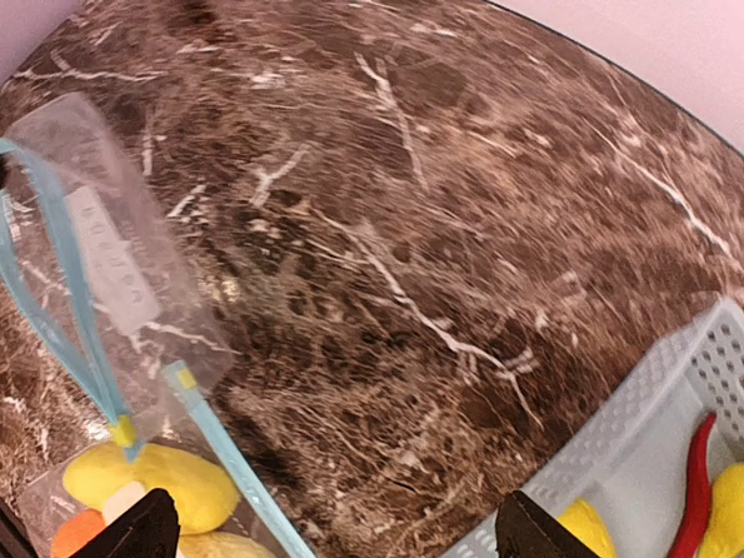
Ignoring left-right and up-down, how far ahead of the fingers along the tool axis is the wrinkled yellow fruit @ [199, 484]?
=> 99 mm
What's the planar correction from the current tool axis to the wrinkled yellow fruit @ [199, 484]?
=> left: 82 mm / down: 110 mm
